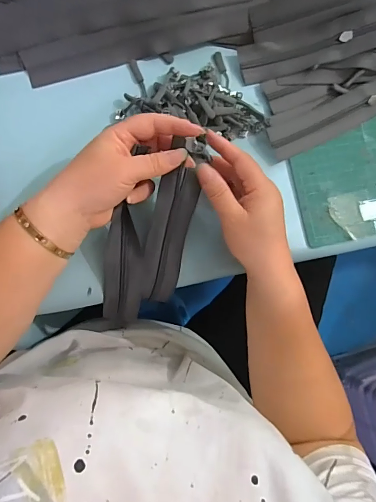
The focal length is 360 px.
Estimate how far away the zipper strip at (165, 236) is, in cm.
36.6
